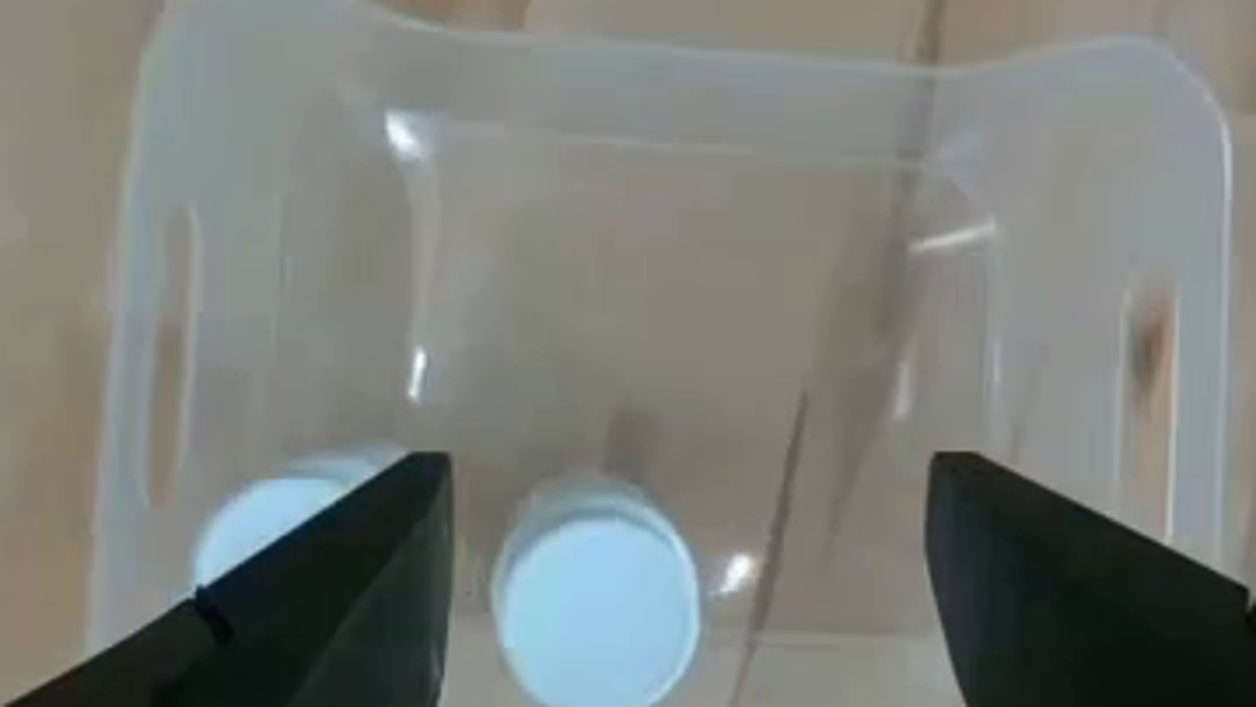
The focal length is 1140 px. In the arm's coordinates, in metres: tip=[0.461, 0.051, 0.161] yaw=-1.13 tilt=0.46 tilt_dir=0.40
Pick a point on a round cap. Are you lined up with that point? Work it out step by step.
Round cap: pixel (596, 589)
Spot straight below the gripper: (634, 473)
Offset right in the picture ~ -0.010 m
Offset up in the picture ~ -0.019 m
Picture right, in the arm's axes = (cos(yaw), sin(yaw)) = (cos(-1.13), sin(-1.13)) = (0.427, -0.904)
Picture up, in the arm's axes = (-sin(yaw), cos(yaw)) = (0.904, 0.427)
Move = offset right * picture right + offset up * picture up = -0.010 * (0.427, -0.904) + (-0.019) * (0.904, 0.427) = (-0.021, 0.001) m
Goal = tip + move = (0.461, 0.051) + (-0.021, 0.001) = (0.440, 0.052) m
Length of the move = sqrt((-0.021)**2 + 0.001**2) = 0.021 m
Lined up (within 0.02 m)? 0.021 >= 0.02, so no
